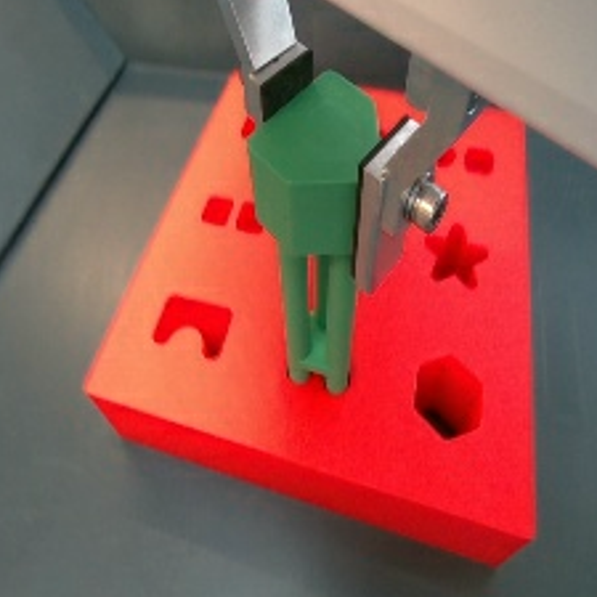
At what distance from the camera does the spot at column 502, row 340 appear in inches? Approximately 8.6 inches.
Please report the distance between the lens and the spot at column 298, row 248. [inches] Approximately 5.5 inches.
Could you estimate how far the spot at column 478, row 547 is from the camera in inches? Approximately 7.8 inches.
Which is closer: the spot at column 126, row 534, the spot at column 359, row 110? The spot at column 359, row 110.
